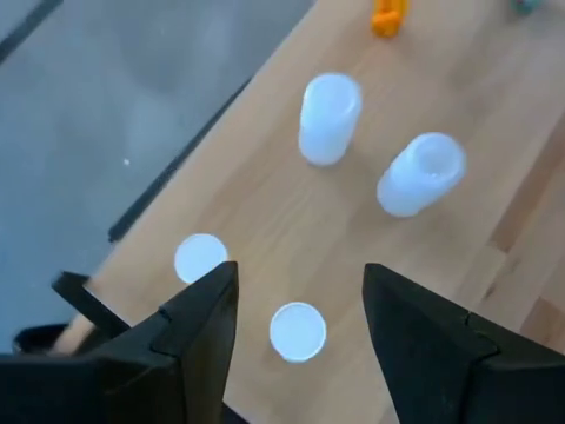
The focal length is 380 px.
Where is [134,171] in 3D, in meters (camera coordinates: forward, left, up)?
(1.294, 0.507, 0.139)

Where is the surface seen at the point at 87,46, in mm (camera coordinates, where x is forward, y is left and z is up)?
(1429, 743, 631)

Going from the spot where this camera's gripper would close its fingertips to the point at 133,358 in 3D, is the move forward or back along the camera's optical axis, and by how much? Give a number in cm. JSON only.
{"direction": "back", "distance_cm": 5.4}

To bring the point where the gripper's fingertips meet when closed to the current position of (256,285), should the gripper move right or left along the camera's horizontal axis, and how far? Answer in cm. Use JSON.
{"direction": "left", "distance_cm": 2.4}

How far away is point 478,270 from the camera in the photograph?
38.9cm

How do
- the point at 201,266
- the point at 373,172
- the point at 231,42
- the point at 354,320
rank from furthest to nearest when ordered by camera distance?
the point at 231,42, the point at 373,172, the point at 354,320, the point at 201,266

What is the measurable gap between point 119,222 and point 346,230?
115.7 centimetres

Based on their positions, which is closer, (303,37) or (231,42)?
(303,37)

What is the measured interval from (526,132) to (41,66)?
1652 millimetres

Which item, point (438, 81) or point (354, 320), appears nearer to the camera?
point (354, 320)

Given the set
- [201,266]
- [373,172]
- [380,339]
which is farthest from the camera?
[373,172]

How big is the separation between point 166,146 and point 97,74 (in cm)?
41.2

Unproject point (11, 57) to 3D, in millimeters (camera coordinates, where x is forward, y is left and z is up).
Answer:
(1426, 1041, 594)

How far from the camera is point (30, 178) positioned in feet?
4.267

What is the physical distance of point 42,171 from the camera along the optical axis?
1305mm

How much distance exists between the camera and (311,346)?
175 millimetres

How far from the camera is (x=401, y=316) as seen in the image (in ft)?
0.268

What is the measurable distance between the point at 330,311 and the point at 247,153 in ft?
0.388

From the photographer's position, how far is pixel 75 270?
3.983 ft

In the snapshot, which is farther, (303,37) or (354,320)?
(303,37)

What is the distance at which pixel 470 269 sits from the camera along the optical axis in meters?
0.243

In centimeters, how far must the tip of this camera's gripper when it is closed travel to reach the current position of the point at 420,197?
13.0

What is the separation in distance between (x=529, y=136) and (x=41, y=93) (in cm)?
159.0

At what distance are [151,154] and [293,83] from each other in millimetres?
1133

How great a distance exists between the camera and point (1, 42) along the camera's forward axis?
1445 millimetres

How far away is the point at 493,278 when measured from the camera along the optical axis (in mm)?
387

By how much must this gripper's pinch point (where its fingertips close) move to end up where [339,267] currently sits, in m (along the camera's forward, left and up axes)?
(0.134, -0.029, -0.016)
